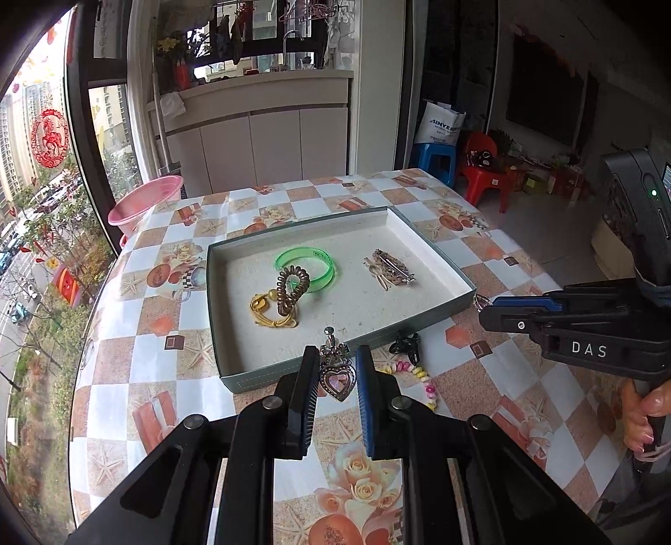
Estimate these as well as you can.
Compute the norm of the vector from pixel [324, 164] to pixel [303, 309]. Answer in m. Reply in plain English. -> Pixel [324, 164] and pixel [303, 309] sit about 1.458 m from each other.
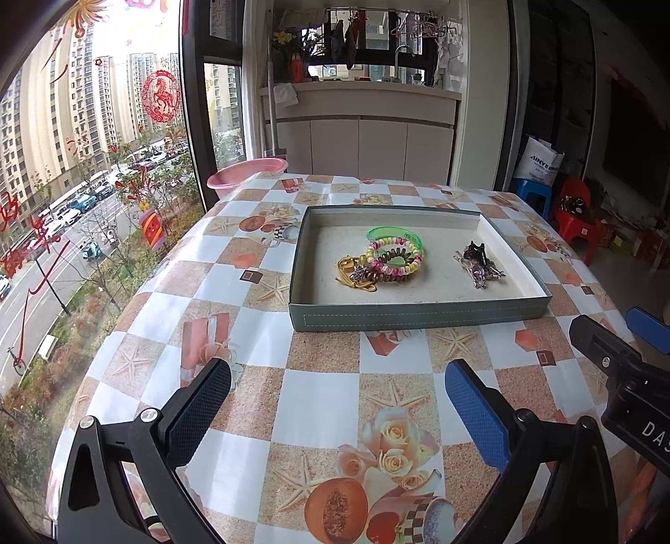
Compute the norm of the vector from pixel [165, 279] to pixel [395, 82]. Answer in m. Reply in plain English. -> Pixel [165, 279] and pixel [395, 82] sit about 1.984 m from each other.
